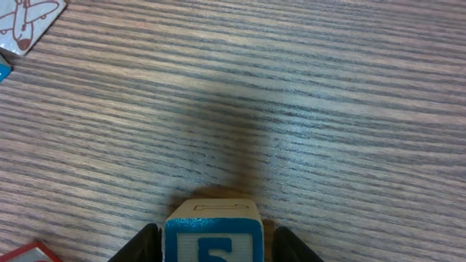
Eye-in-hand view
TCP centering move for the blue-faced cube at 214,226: left 0.1 inches, up 0.6 inches
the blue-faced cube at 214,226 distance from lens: 3.1 inches
